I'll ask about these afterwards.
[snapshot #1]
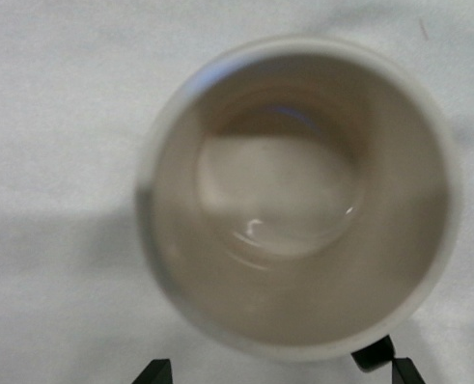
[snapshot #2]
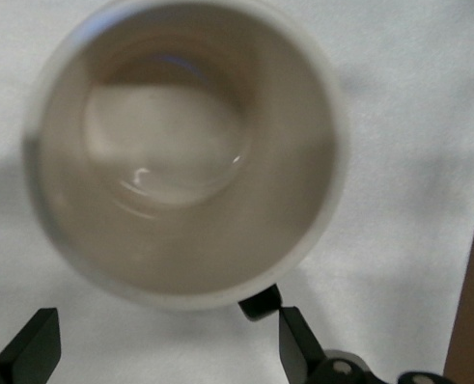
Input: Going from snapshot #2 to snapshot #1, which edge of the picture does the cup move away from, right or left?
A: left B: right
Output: A: left
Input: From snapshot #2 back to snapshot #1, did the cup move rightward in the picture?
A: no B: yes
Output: B: yes
